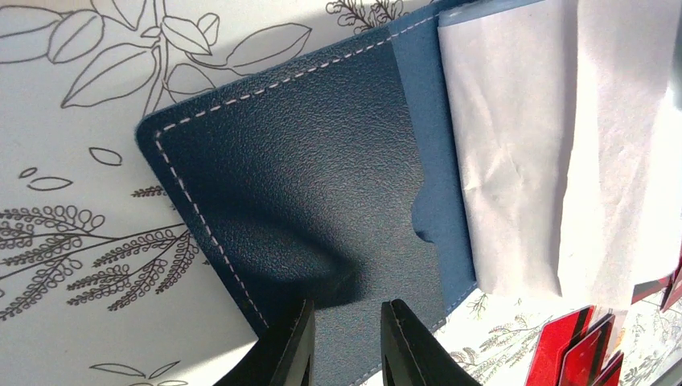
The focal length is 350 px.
**Question:** Where is the white paper slip seen at (507, 39) vertically relative to where my hand is pointing, in the wrist camera image? [millimeters] A rough figure will do. Don't use digits.
**Answer:** Up: sixty-nine millimetres

**Question:** What is the forward (approach-axis) distance from the jaw tips to the card holder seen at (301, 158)? [millimeters] A rough figure will do. Don't use digits.
**Answer:** Eight millimetres

**Question:** How far is the white paper slip seen at (507, 39) laterally from where the fingertips are? [millimeters] A rough figure will do. Don't use digits.
**Answer:** Right: thirty-nine millimetres

**Question:** sideways and vertical correction to aim the gripper at the red card seen at (583, 359)? [millimeters] A rough figure will do. Don't use digits.
**Answer:** Right: one hundred fifty-two millimetres; down: one hundred twenty millimetres

**Question:** you need to point at the card holder - up or down in your camera picture?
**Answer:** Up

**Question:** how much to nudge the hand left or right for the card holder
[millimeters] A rough figure will do. Don't use digits.
**Answer:** Left: twelve millimetres

